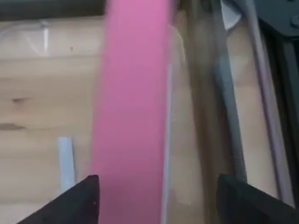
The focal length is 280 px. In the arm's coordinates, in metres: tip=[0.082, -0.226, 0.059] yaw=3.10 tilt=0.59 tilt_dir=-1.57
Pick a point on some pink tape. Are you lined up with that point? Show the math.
Pink tape: at (132, 128)
Where the gripper would land: (159, 187)
Gap right in the picture ≈ -0.012 m
Gap up in the picture ≈ 0.026 m
Picture right, in the arm's axes = (cos(yaw), sin(yaw)) = (cos(3.10), sin(3.10)) = (-0.999, 0.042)
Picture up, in the arm's axes = (-sin(yaw), cos(yaw)) = (-0.042, -0.999)
Move = gap right × picture right + gap up × picture up = -0.012 × (-0.999, 0.042) + 0.026 × (-0.042, -0.999) = (0.011, -0.026) m
Target = tip + move = (0.082, -0.226) + (0.011, -0.026) = (0.093, -0.252) m
Distance to move = √(0.011² + (-0.026)²) = 0.028 m
Lined up (within 0.02 m)? 0.028 ≥ 0.02, so no
